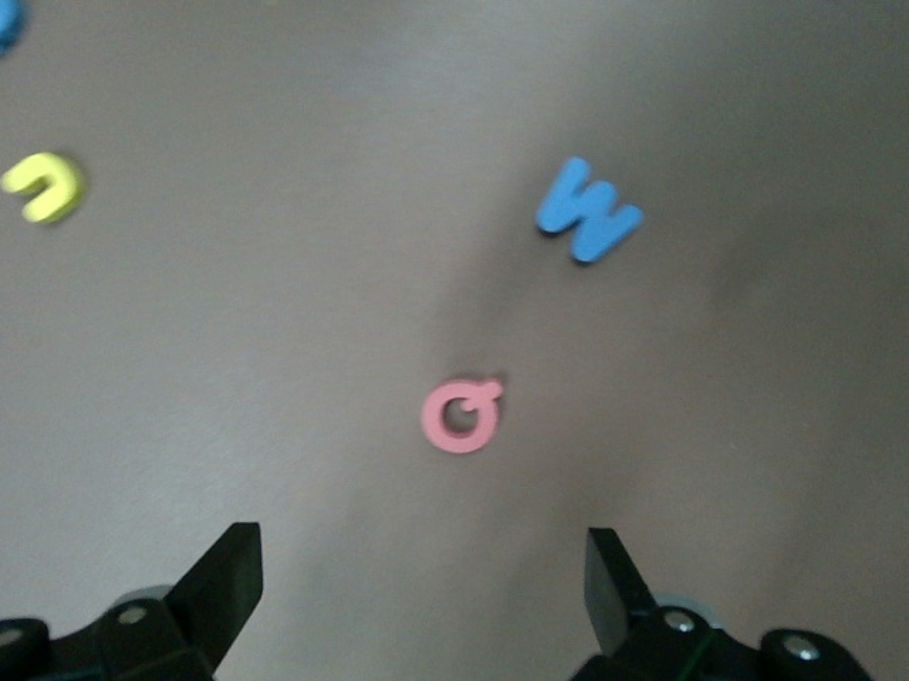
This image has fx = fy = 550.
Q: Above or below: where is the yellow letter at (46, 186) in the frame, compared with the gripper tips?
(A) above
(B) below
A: (A)
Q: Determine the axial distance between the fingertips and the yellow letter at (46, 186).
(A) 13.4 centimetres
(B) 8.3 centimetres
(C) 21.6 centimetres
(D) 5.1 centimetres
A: (B)
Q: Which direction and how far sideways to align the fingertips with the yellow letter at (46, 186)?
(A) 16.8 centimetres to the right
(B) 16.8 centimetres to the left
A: (B)
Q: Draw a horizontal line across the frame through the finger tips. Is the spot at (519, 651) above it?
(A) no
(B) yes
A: (A)
